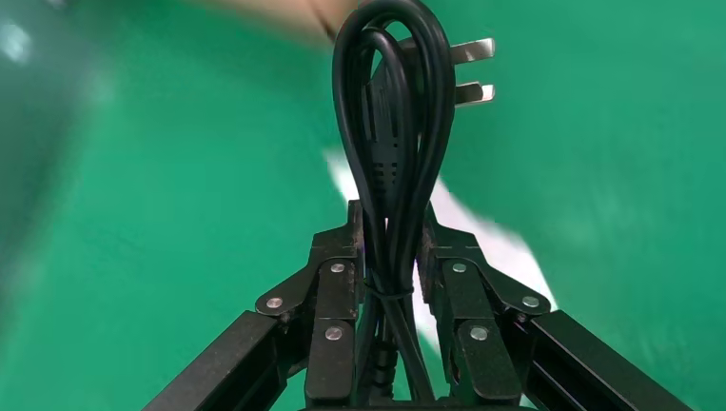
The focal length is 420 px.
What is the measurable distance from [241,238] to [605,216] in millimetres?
223

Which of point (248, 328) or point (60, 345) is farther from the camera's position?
point (60, 345)

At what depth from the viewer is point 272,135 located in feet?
0.895

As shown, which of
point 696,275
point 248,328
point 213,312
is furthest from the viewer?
point 213,312

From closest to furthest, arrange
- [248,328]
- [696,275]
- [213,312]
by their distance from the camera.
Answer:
[248,328]
[696,275]
[213,312]

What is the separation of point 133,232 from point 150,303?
0.052 meters

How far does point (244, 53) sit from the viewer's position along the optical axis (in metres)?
0.279

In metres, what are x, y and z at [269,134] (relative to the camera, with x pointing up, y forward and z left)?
(0.047, 0.274, 0.061)

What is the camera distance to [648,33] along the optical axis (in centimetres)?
23.1

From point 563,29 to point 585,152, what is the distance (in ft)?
0.244

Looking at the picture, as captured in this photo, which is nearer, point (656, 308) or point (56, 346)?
point (656, 308)

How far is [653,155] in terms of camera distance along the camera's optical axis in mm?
228

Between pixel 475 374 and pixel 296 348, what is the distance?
4.8 centimetres

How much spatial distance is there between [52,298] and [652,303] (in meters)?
0.405

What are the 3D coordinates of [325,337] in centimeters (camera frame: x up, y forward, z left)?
(-3.0, 9.3, 0.8)

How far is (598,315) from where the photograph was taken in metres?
0.232

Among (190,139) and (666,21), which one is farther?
(190,139)

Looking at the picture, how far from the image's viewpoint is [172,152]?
0.291 meters

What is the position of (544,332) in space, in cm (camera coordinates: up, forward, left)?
(-3.0, 9.7, -4.3)

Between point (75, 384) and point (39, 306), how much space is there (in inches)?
2.61

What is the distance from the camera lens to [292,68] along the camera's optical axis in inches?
10.61

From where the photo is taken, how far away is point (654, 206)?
0.226 metres

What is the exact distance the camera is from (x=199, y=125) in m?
0.287
